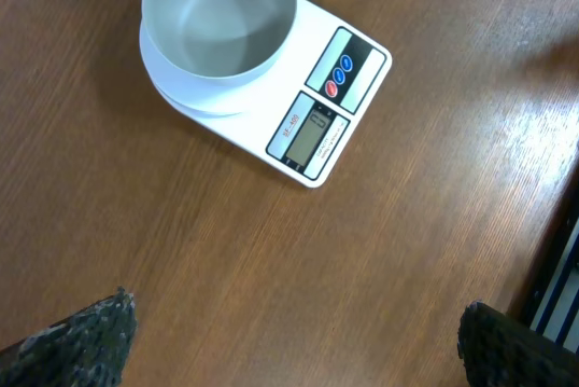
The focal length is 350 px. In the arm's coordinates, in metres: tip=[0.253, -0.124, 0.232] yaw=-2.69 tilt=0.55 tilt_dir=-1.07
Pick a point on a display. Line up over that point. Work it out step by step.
Display: pixel (313, 129)
Spot straight below the gripper: (309, 252)
Gap right in the image ≈ 0.004 m
Gap up in the image ≈ 0.115 m
Image right, in the arm's axes = (cos(yaw), sin(yaw)) = (cos(-2.69), sin(-2.69)) = (-0.900, -0.436)
Image up, in the arm's axes = (-sin(yaw), cos(yaw)) = (0.436, -0.900)
Move = gap right × image right + gap up × image up = 0.004 × (-0.900, -0.436) + 0.115 × (0.436, -0.900) = (0.047, -0.105) m
Target = tip + move = (0.253, -0.124) + (0.047, -0.105) = (0.300, -0.229) m
Distance to move = √(0.047² + (-0.105)²) = 0.115 m
Lined up before moving (within 0.02 m)? 0.115 ≥ 0.02, so no
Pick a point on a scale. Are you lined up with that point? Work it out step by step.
Scale: pixel (286, 116)
Spot straight below the gripper: (309, 252)
Gap right in the image ≈ -0.022 m
Gap up in the image ≈ 0.125 m
Image right, in the arm's axes = (cos(yaw), sin(yaw)) = (cos(-2.69), sin(-2.69)) = (-0.900, -0.436)
Image up, in the arm's axes = (-sin(yaw), cos(yaw)) = (0.436, -0.900)
Move = gap right × image right + gap up × image up = -0.022 × (-0.900, -0.436) + 0.125 × (0.436, -0.900) = (0.074, -0.103) m
Target = tip + move = (0.253, -0.124) + (0.074, -0.103) = (0.327, -0.227) m
Distance to move = √(0.074² + (-0.103)²) = 0.127 m
Lined up (within 0.02 m)? 0.127 ≥ 0.02, so no
